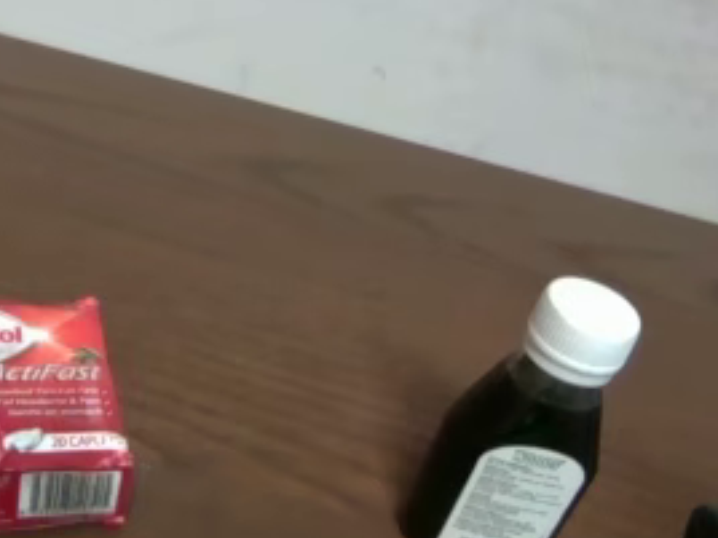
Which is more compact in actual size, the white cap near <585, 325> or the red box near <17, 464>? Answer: The white cap.
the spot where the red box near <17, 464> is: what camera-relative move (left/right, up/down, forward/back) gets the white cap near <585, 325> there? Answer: 16.9 centimetres left, 4.3 centimetres down and 1.0 centimetres forward.
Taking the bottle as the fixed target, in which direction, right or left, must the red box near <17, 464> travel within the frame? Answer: Right.
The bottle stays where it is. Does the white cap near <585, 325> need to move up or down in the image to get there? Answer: Down.
